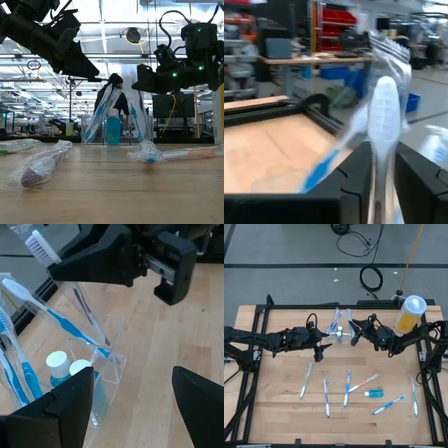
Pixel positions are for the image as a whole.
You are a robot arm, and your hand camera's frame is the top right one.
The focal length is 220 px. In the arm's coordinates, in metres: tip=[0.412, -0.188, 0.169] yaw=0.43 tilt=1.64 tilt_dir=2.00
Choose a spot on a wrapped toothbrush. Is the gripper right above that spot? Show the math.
Wrapped toothbrush: at (380, 125)
Spot straight below the gripper: (380, 148)
Gap right in the image ≈ -0.002 m
Gap up in the image ≈ -0.008 m (as if seen from straight overhead; perspective puts the point's pixel above the landing spot)
Image right, in the arm's axes = (cos(yaw), sin(yaw)) = (cos(0.43), sin(0.43)) = (0.909, 0.417)
Image up, in the arm's axes = (-sin(yaw), cos(yaw)) = (-0.417, 0.909)
Move = gap right × image right + gap up × image up = -0.002 × (0.909, 0.417) + (-0.008) × (-0.417, 0.909) = (0.002, -0.008) m
New position = tip + move = (0.412, -0.188) + (0.002, -0.008) = (0.414, -0.196) m
Length of the move = √(0.002² + (-0.008)²) = 0.008 m
Lined up (within 0.02 m)? 0.008 < 0.02, so yes
